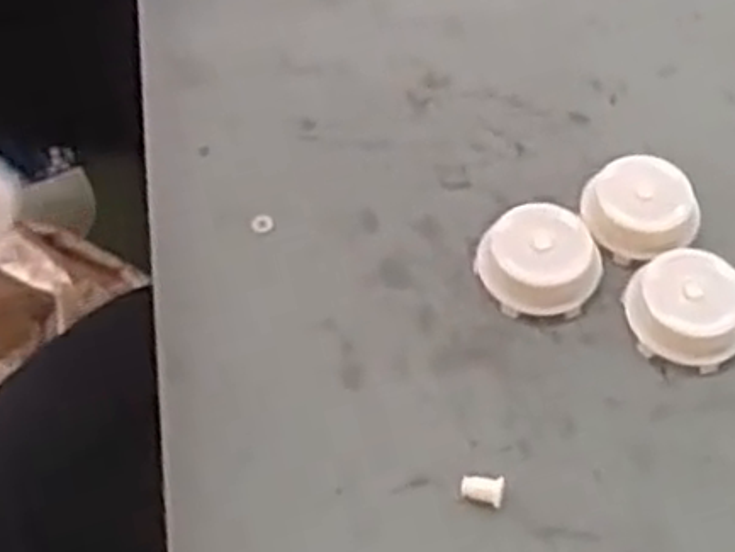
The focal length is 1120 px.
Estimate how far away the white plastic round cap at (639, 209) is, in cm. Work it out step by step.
Edges: (579, 211), (700, 211)
Real size ≈ 5.6 cm
Size in the image = 700 − 579 = 121 px
Depth = focal length × real size ÷ size in the image = 1120 × 5.6 ÷ 121 = 51.8 cm
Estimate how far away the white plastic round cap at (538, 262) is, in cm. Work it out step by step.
Edges: (473, 261), (603, 261)
Real size ≈ 5.7 cm
Size in the image = 603 − 473 = 130 px
Depth = focal length × real size ÷ size in the image = 1120 × 5.7 ÷ 130 = 49.1 cm
